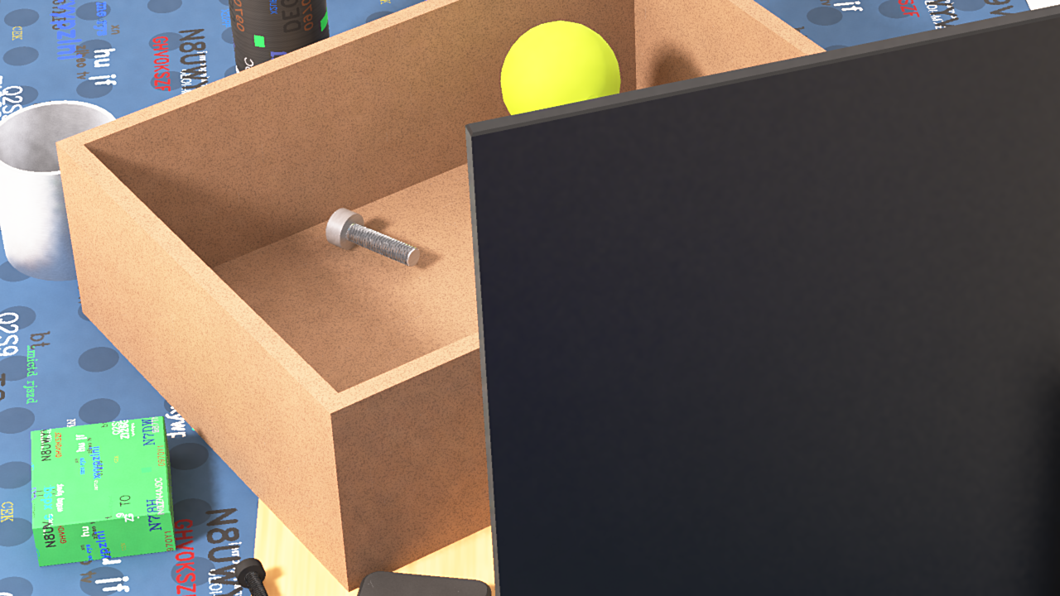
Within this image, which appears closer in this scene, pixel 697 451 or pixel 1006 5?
pixel 697 451

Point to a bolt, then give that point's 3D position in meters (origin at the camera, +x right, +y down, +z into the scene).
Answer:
[355,233], at (-0.103, -0.038, 1.862)

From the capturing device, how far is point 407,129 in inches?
74.82

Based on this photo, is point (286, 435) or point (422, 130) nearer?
point (286, 435)

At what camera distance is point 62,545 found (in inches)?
65.29

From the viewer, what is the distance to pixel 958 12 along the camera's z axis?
6.776 feet

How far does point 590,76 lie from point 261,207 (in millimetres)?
211

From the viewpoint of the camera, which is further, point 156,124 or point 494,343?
point 156,124

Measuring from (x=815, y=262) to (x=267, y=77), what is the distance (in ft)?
2.205

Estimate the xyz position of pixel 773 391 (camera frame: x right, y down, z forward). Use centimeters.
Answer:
(9.6, 3.7, 124.2)

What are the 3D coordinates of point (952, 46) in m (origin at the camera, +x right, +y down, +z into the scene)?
(0.157, -0.093, 1.169)

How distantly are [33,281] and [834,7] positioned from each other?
565 mm

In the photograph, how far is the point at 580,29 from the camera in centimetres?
184.6

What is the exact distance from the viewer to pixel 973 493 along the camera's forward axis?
4.288 feet

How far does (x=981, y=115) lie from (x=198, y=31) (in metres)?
0.981

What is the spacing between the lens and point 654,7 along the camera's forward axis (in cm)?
193.7

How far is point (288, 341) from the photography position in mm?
1806

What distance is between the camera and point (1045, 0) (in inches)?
134.23
